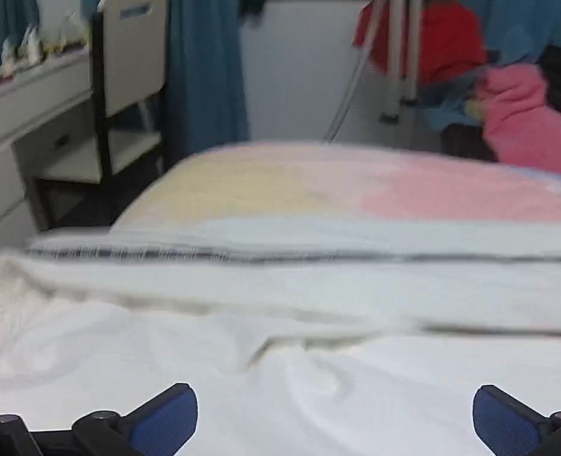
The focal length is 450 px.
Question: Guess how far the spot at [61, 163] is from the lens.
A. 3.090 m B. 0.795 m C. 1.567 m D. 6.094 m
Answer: C

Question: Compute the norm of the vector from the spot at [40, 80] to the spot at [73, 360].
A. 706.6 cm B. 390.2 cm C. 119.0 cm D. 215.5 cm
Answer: C

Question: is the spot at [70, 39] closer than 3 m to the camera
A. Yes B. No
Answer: A

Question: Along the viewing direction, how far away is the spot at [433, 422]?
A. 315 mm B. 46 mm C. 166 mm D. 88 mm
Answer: A

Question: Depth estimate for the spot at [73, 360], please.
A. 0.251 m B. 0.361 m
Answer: B

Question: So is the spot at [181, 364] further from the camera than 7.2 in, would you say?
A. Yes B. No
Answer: A

